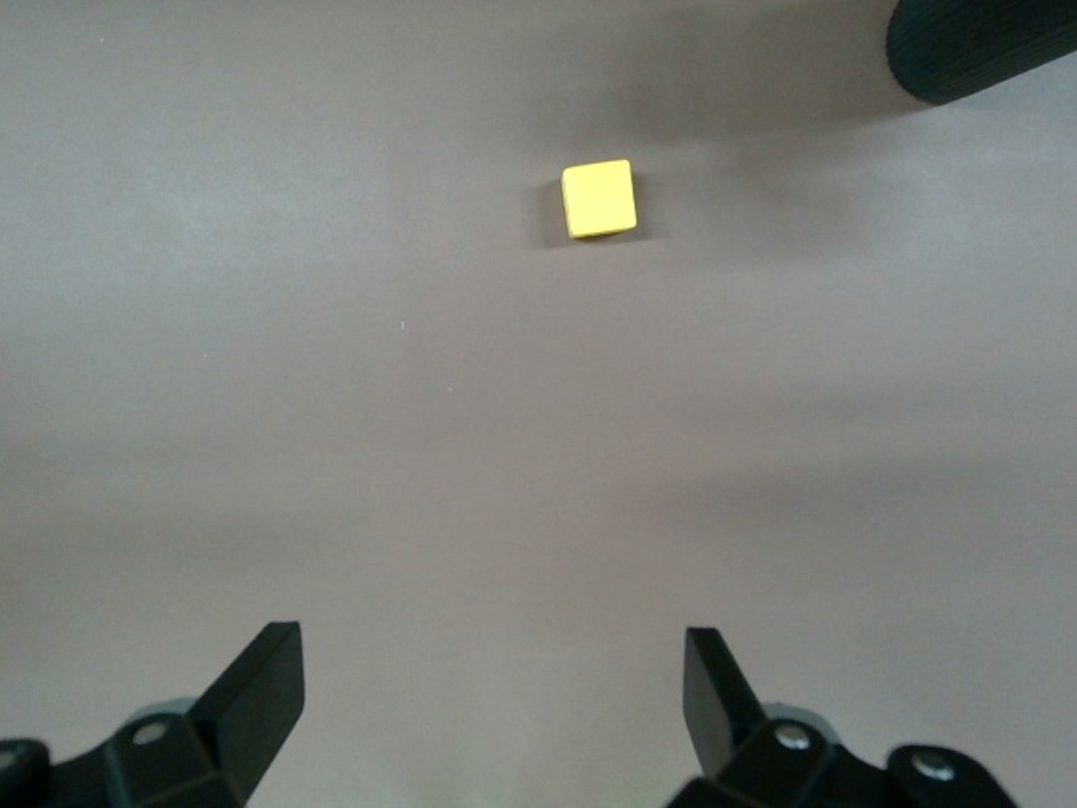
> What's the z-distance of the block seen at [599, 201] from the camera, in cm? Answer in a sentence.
Measured from the camera, the block seen at [599, 201] is 48.3 cm away.
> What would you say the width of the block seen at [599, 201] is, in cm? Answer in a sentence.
The block seen at [599, 201] has a width of 5.0 cm.
